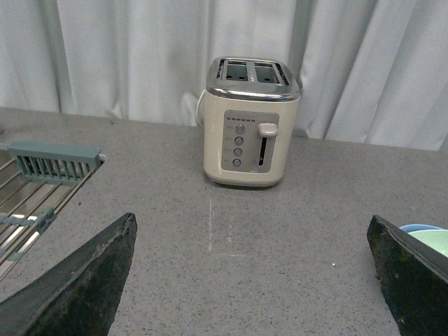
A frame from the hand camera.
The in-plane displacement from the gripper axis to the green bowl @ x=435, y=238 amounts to 0.270 m to the right and 0.192 m down.
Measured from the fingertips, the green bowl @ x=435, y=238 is 0.384 m away.
